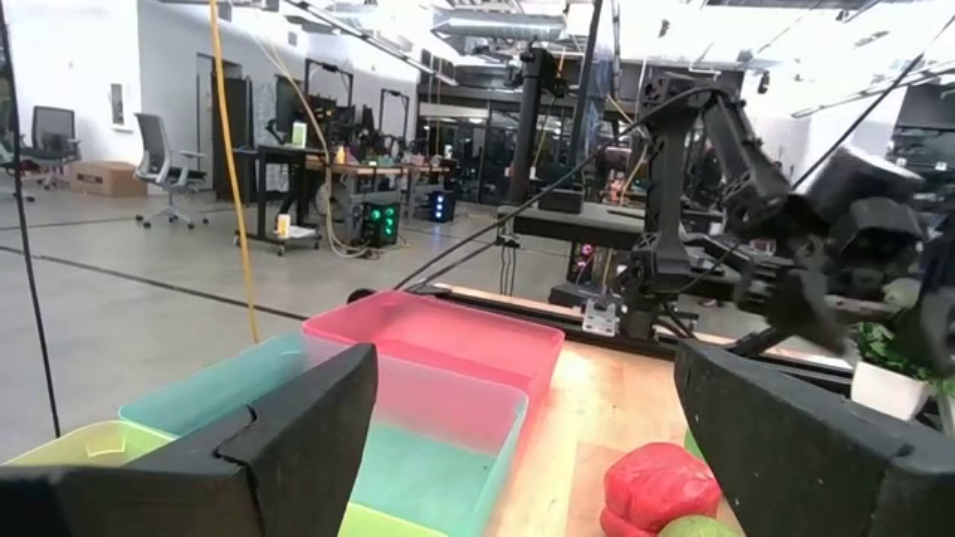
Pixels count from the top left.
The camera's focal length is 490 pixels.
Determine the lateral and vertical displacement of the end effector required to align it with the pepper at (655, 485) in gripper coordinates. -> 106 millimeters to the right and 187 millimeters down
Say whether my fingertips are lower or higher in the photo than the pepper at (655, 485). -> higher
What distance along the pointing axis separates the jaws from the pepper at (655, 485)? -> 158 millimeters
